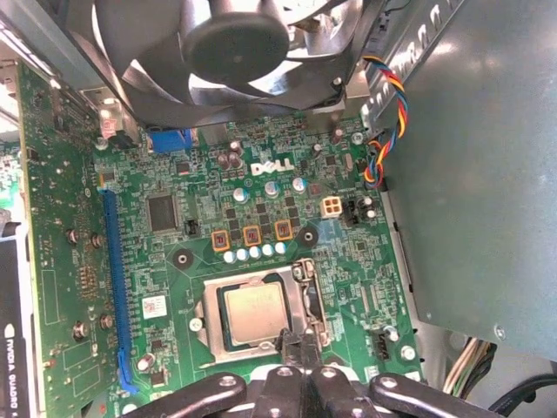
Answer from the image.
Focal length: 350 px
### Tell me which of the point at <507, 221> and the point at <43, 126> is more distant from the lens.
the point at <43, 126>

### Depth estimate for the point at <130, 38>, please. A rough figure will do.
11 cm

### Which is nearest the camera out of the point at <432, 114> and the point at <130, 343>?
the point at <432, 114>

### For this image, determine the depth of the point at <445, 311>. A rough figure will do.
18 cm

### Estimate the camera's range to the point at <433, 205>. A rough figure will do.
17 cm

